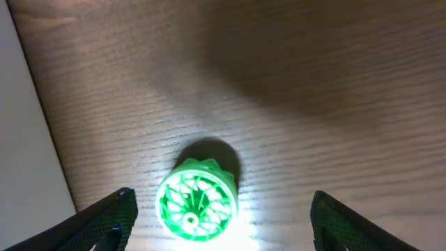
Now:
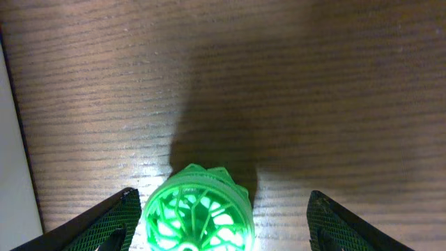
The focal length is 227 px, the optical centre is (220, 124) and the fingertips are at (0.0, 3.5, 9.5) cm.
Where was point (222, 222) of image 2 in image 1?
[213, 197]
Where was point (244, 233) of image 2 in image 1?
[230, 205]
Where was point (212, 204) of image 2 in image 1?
[205, 186]
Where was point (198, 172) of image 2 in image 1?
[194, 163]
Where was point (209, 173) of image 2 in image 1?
[202, 163]
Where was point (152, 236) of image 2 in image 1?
[164, 213]
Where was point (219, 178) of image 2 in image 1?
[210, 167]
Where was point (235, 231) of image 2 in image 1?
[224, 204]
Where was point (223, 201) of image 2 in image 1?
[212, 183]
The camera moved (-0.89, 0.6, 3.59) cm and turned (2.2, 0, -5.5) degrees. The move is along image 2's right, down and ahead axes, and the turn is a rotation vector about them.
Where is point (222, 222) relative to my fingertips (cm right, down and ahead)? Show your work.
Same point in image 1: (213, 197)
Lens distortion: small
With the camera's turn undone = (213, 197) rotated by (-2.2, 0, 5.5) degrees = (205, 206)
Parallax in x = 205 - 222 = -17 px
Pixels from centre = 205 - 220 = -15 px
Depth = (focal length × move right - pixels from centre × move ahead) / parallax = (227 × (-0.89) - (-15) × 3.59) / (-17) = (-202.03 - (-53.85)) / (-17) = -148.18 / (-17) = 8.7 cm
Right of the camera = (x - centre x) × depth / focal length = (222 - 220) × 8.7 / 227 = 0.1 cm
Down from the camera = (y - centre y) × depth / focal length = (222 - 124) × 8.7 / 227 = 3.8 cm
Offset = (right, down, depth) - fingertips = (0.1, 3.8, 8.7) - (0.0, 3.5, 9.5) = (0.1, 0.3, -0.8) cm
If I closed now, would that point be between the fingertips? yes
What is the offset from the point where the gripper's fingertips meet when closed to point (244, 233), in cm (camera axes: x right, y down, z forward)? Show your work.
Same point in image 1: (230, 205)
Lens distortion: small
With the camera's turn undone = (230, 205) rotated by (-2.2, 0, 5.5) degrees = (222, 216)
Parallax in x = 222 - 244 = -22 px
Pixels from centre = 222 - 220 = 2 px
Depth = (focal length × move right - pixels from centre × move ahead) / parallax = (227 × (-0.89) - 2 × 3.59) / (-22) = (-202.03 - 7.18) / (-22) = -209.21 / (-22) = 9.5 cm
Right of the camera = (x - centre x) × depth / focal length = (244 - 220) × 9.5 / 227 = 1.0 cm
Down from the camera = (y - centre y) × depth / focal length = (233 - 124) × 9.5 / 227 = 4.6 cm
Offset = (right, down, depth) - fingertips = (1.0, 4.6, 9.5) - (0.0, 3.5, 9.5) = (1.0, 1.1, 0.0) cm
If I closed now, would that point be between the fingertips? maybe
